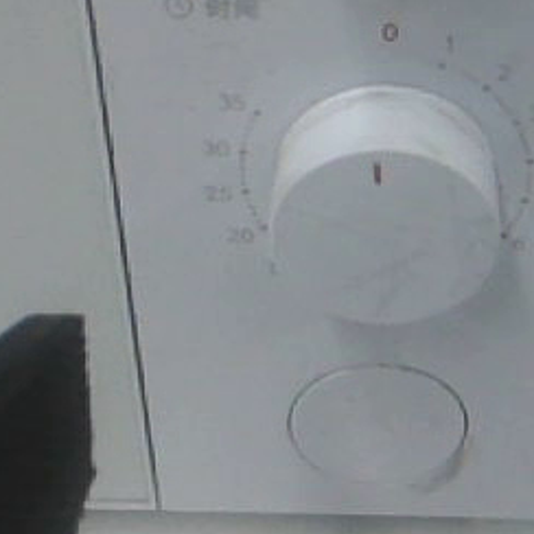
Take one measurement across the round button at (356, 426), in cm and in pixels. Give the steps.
True span ≈ 3.7 cm
Endpoints: (287, 426), (467, 426)
Span in the image = 467 - 287 = 180 px
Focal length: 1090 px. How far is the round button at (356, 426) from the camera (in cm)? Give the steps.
Distance = focal length × true span / span in the image = 1090 × 3.7 / 180 = 22.4 cm
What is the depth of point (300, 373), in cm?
21.7
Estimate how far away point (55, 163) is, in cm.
19.1
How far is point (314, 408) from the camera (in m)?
0.222
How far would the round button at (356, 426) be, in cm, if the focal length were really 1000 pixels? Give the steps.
Distance = focal length × true span / span in the image = 1000 × 3.7 / 180 = 20.6 cm
